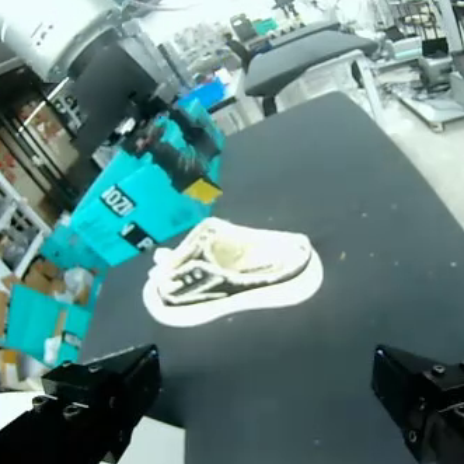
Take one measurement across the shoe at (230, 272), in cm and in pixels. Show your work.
True size ≈ 12.3 cm
Edges: (219, 219), (239, 312)
Apparent size = √((239 − 219)² + (312 − 219)²) = 95 px
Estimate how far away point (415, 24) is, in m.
2.464
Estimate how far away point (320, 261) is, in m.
0.370
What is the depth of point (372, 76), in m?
1.238
